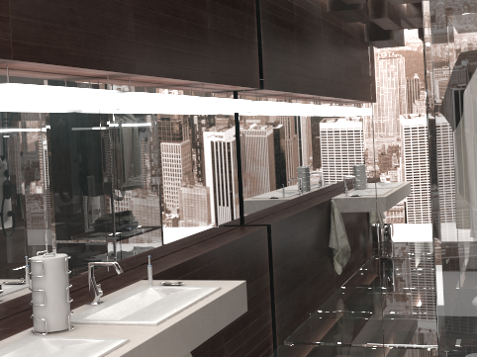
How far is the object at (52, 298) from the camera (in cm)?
295.9
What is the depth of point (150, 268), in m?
3.721
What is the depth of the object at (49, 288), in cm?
296.6
